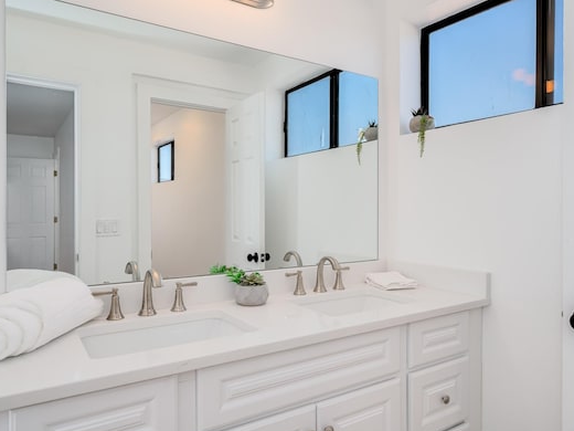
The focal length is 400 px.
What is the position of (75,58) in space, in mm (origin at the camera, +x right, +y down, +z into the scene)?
(-714, -531, 1364)

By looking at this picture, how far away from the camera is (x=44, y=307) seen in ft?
3.48

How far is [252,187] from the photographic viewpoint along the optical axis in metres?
1.79

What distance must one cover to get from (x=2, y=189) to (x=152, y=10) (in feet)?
2.65

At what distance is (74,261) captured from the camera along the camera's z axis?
1.36 m

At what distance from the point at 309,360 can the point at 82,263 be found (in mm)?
833

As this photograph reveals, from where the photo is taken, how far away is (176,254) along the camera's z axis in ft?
5.09

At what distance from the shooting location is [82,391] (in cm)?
86

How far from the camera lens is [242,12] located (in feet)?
5.47

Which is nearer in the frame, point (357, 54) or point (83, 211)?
point (83, 211)

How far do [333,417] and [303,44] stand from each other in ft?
5.06

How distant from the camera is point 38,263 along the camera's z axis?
129 cm

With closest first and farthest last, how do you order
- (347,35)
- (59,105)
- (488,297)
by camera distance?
1. (59,105)
2. (488,297)
3. (347,35)

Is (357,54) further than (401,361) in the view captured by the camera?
Yes

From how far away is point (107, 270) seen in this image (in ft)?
4.64

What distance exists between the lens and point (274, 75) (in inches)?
70.2

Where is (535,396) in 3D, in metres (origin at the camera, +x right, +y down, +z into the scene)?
(0.97, 0.70, 1.54)

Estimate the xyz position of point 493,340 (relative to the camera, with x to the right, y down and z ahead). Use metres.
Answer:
(0.88, 0.53, 1.67)

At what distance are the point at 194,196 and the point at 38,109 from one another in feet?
1.97

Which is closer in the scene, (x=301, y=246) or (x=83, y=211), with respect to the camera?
(x=83, y=211)

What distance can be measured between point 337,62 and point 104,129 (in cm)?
113

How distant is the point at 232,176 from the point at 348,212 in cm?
65

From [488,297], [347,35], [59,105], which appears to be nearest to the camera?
[59,105]
